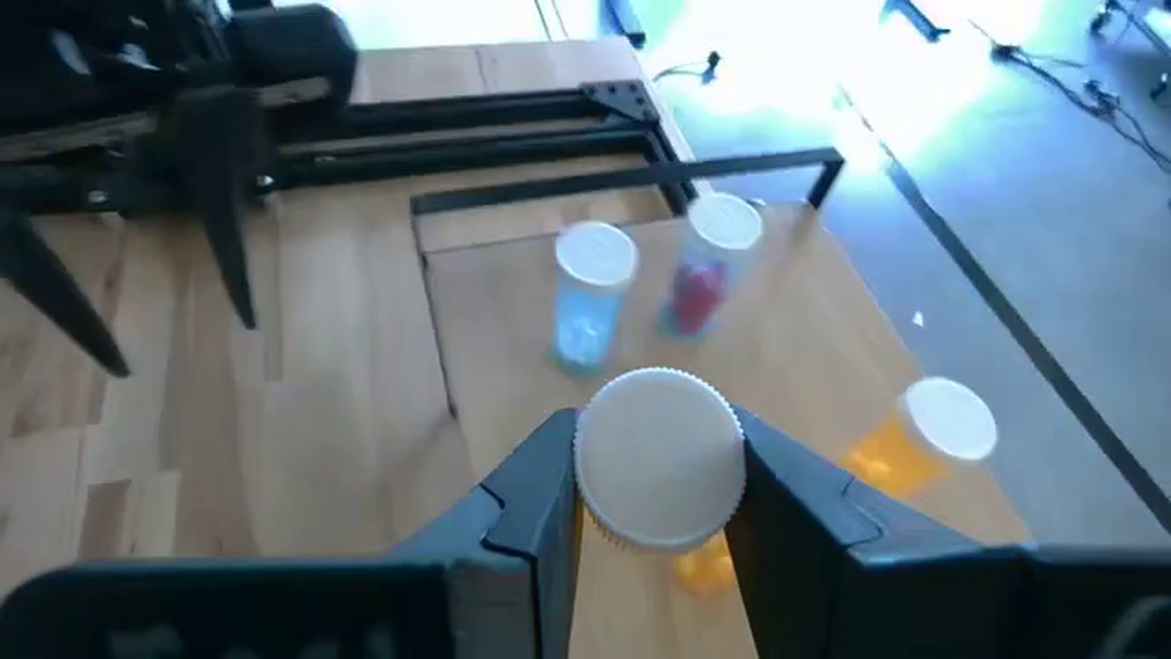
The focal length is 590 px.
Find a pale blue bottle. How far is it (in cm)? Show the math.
Position in the image: (590, 304)
Endpoints: (556, 296), (622, 298)
Span in the image = sqrt((622 - 556)^2 + (298 - 296)^2) = 66 px
Actual span ≈ 2.2 cm
Distance from the camera = focal length * actual span / span in the image = 590 * 2.2 / 66 = 19.7 cm
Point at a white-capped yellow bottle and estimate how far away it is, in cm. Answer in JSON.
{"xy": [661, 456], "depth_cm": 8.5}
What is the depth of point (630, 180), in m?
0.26
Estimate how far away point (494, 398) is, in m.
0.22
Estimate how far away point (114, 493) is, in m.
0.32
